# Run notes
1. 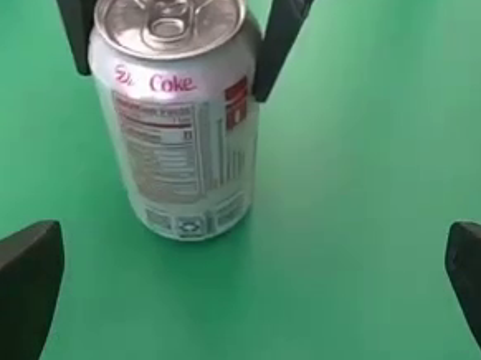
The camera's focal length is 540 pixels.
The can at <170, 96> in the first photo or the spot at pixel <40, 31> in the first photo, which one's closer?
The can at <170, 96> in the first photo.

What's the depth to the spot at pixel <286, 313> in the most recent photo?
264 mm.

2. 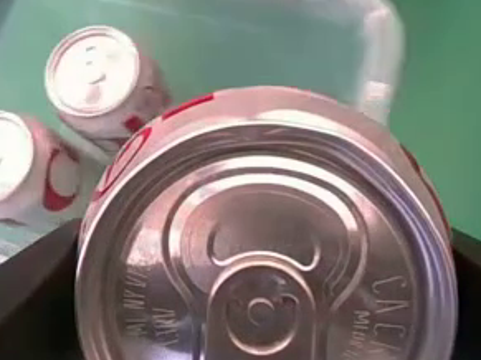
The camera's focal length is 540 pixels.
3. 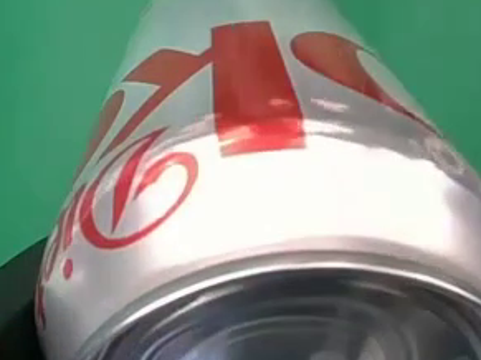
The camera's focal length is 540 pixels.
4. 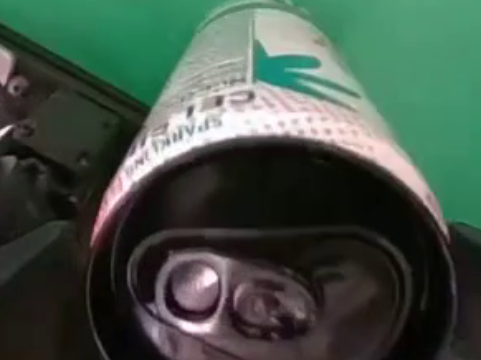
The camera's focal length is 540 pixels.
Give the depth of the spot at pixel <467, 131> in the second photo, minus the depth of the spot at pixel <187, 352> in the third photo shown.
351 mm.

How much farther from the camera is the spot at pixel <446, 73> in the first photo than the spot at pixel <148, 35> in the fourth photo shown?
129 mm.

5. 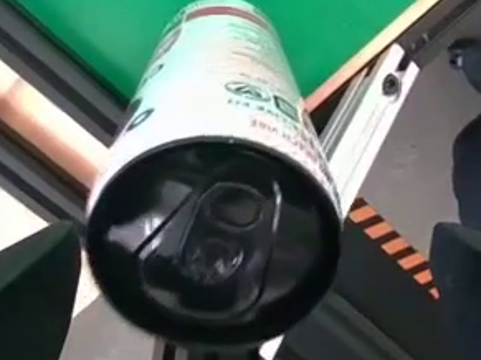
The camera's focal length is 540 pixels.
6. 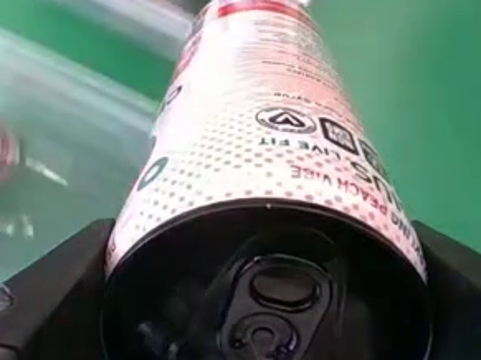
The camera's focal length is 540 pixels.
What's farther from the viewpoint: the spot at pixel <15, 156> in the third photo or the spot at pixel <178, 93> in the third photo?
The spot at pixel <15, 156> in the third photo.

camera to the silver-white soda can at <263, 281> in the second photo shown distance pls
83 mm.

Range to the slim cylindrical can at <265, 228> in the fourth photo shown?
81 mm.

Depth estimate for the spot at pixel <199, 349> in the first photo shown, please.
252 mm.

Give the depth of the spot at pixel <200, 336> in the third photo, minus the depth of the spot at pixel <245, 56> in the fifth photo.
-90 mm.

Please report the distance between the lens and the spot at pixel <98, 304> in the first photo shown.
260 mm.

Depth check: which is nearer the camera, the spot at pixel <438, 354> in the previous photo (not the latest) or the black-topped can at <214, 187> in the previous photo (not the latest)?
The black-topped can at <214, 187> in the previous photo (not the latest).

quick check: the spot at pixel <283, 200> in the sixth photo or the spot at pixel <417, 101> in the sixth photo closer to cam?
The spot at pixel <283, 200> in the sixth photo.

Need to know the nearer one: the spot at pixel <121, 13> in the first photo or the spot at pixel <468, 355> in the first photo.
The spot at pixel <121, 13> in the first photo.

